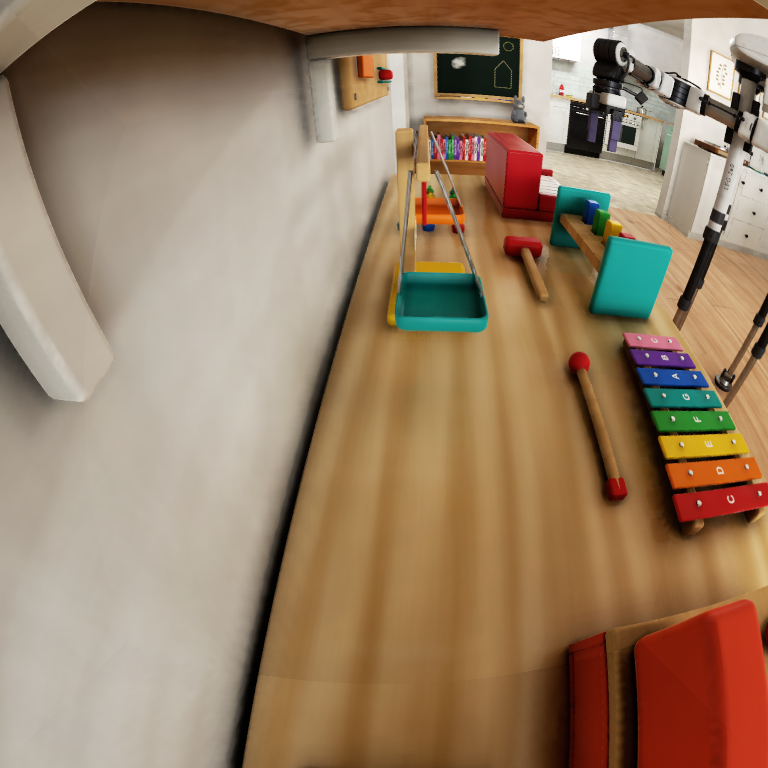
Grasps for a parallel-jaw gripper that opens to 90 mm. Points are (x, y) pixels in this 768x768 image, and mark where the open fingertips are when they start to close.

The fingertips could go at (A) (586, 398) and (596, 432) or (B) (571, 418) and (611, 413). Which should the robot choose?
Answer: B

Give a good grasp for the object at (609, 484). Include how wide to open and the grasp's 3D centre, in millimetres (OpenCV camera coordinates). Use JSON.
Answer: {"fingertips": [[580, 423], [608, 422]], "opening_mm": 34, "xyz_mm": [222, 41, 359]}

